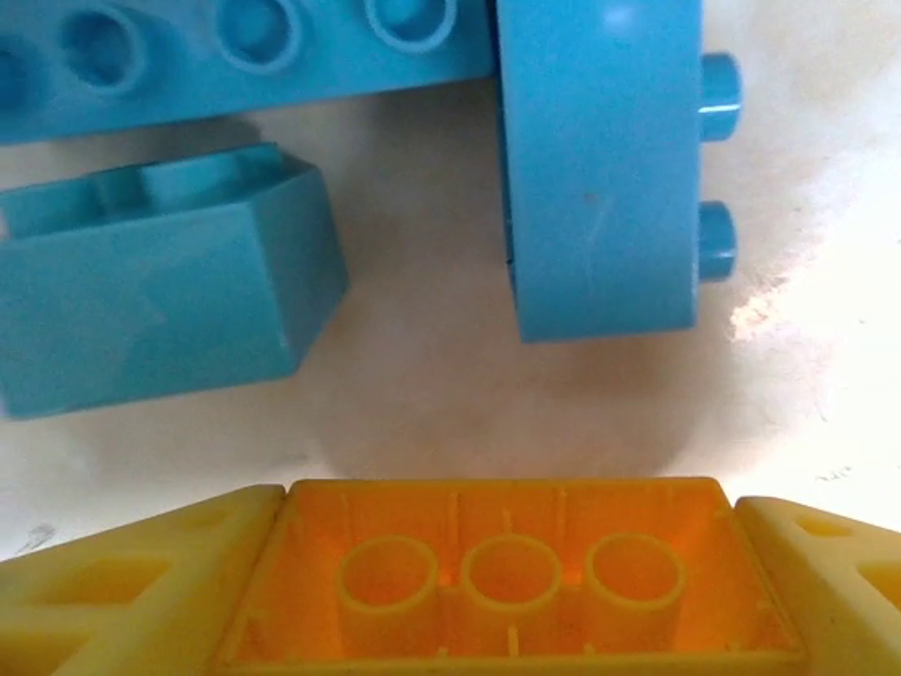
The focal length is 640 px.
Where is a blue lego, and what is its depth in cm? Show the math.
Position in the image: (186, 276)
Endpoints: (145, 167), (183, 392)
Apparent span = √((183 - 145)² + (392 - 167)²) = 228 px
True span ≈ 2.4 cm
Distance from the camera = focal length · true span / apparent span = 640 · 2.4 / 228 = 6.7 cm
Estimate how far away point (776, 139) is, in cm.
9.4
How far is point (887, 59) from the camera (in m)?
0.092
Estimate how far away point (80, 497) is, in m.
0.106
